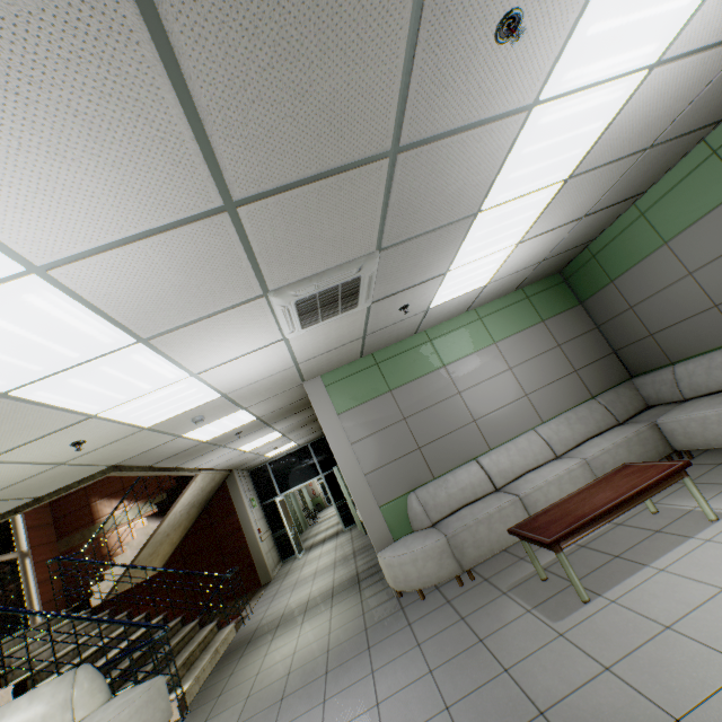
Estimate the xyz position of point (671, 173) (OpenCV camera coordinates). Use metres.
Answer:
(3.79, -2.29, 4.40)

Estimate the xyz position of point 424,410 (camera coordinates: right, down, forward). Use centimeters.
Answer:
(101, 78, 574)

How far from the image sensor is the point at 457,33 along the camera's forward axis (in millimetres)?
1642

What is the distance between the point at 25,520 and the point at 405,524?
1047 cm

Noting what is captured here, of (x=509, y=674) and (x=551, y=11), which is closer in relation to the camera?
(x=551, y=11)

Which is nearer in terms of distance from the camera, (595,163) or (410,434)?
(595,163)

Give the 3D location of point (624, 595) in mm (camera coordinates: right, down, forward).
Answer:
(2066, 1836, 2832)

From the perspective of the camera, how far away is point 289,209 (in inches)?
85.6

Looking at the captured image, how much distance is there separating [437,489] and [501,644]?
2316mm

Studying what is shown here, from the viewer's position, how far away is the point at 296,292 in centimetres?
300

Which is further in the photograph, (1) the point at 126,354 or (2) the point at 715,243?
(2) the point at 715,243

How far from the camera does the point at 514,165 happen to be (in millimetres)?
2814

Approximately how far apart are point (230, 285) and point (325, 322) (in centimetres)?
133

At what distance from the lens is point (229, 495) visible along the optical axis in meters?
10.8

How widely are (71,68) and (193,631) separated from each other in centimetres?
823

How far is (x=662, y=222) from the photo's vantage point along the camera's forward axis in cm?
471

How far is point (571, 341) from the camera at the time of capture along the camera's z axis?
623cm

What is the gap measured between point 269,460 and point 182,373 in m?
10.2

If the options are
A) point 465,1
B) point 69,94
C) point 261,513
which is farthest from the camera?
point 261,513

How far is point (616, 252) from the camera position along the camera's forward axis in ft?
17.9

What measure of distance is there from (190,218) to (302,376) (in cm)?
367

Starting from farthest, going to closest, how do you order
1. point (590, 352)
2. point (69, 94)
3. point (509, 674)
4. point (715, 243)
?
point (590, 352), point (715, 243), point (509, 674), point (69, 94)

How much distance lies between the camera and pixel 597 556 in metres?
3.54
